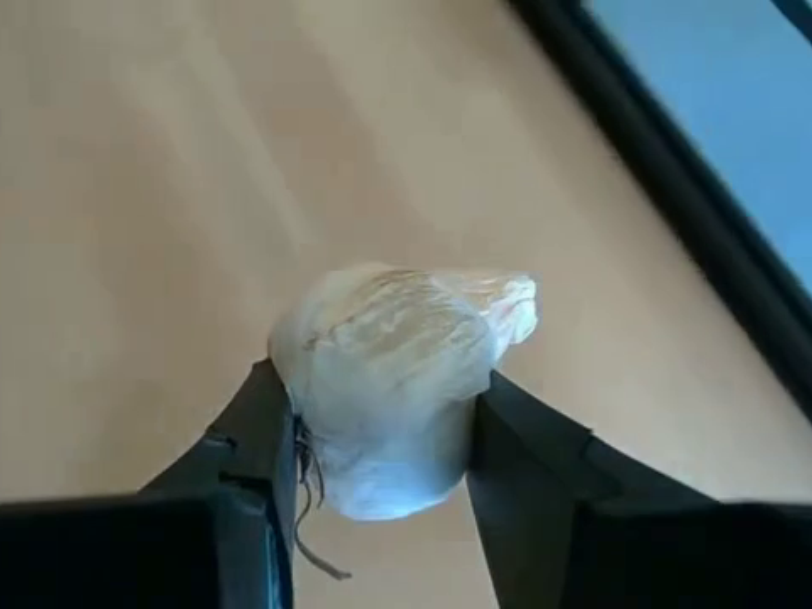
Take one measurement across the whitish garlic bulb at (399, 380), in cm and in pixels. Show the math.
Real size ≈ 4.4 cm
Opposite edges: (391, 520), (407, 269)
Size in pixels = √((407 − 391)² + (520 − 269)²) = 252 px
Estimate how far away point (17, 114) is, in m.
0.26
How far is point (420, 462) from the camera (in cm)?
8.9
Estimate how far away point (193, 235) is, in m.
0.25
